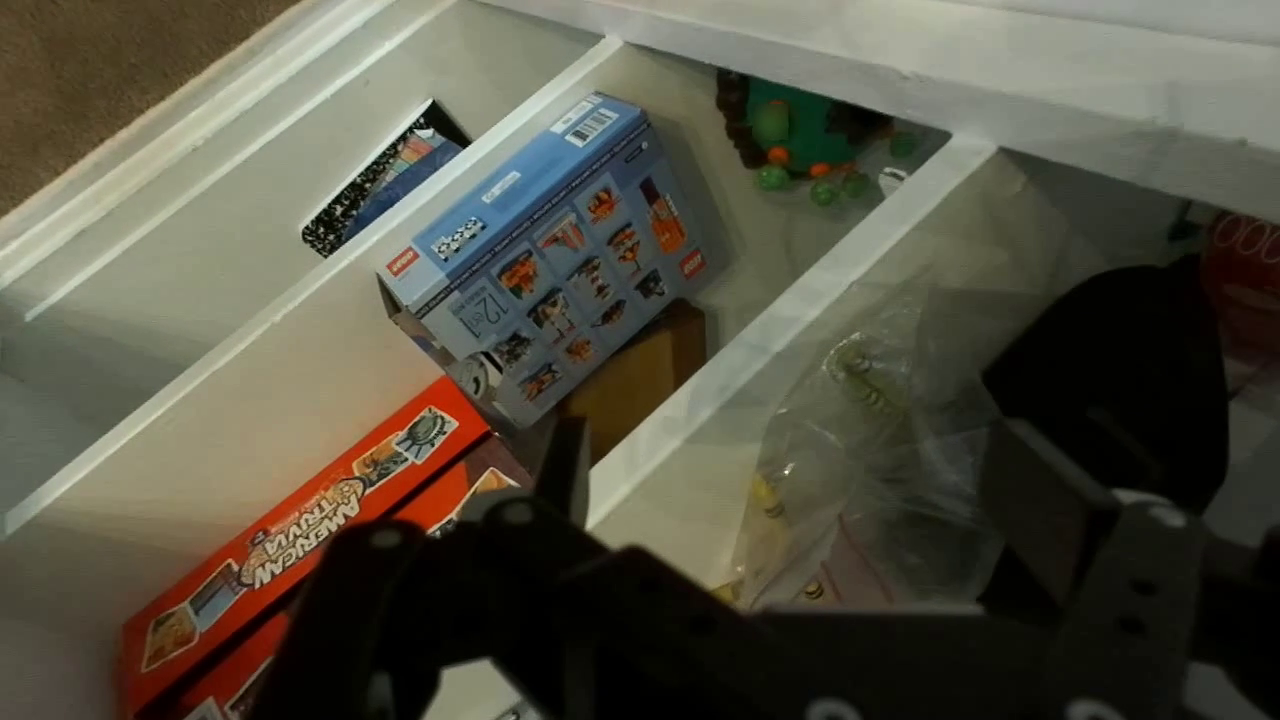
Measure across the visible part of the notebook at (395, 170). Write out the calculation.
Actual size ≈ 18.6 cm
Endpoints: (310, 248), (451, 120)
Apparent size = √((451 − 310)² + (248 − 120)²) = 190 px
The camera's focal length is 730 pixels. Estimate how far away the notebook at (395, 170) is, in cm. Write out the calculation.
Depth = focal length × actual size ÷ apparent size = 730 × 18.6 ÷ 190 = 71.5 cm
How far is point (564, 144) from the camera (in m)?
0.462
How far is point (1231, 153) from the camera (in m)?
0.221
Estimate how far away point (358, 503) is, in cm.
47.8
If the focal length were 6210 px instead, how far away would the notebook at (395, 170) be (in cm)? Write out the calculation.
Depth = focal length × actual size ÷ apparent size = 6210 × 18.6 ÷ 190 = 607.9 cm
